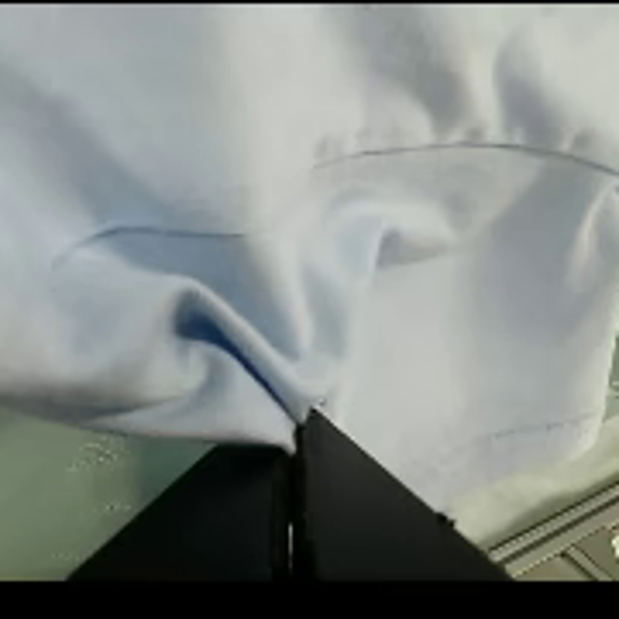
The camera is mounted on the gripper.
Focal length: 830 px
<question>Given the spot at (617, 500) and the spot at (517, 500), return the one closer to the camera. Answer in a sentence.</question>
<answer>Of the spot at (617, 500) and the spot at (517, 500), nearest the camera position is the spot at (517, 500).</answer>
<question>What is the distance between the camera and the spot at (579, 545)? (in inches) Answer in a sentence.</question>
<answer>The camera sees the spot at (579, 545) at a depth of 16 in.</answer>
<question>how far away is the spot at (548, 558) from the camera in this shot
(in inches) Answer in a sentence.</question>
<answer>The depth of the spot at (548, 558) is 15 in.</answer>
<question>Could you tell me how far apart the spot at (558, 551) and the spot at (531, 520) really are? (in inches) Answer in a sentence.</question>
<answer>The spot at (558, 551) and the spot at (531, 520) sit about 2 in from each other.</answer>
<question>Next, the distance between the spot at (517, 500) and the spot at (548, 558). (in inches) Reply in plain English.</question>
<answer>Straight-line distance, the spot at (517, 500) to the spot at (548, 558): 3 in.</answer>
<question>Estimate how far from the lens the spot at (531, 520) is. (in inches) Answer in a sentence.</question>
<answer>The spot at (531, 520) lies at roughly 14 in from the camera.</answer>
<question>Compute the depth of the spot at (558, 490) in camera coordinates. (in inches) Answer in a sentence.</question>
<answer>The camera is separated from the spot at (558, 490) by 14 in.</answer>
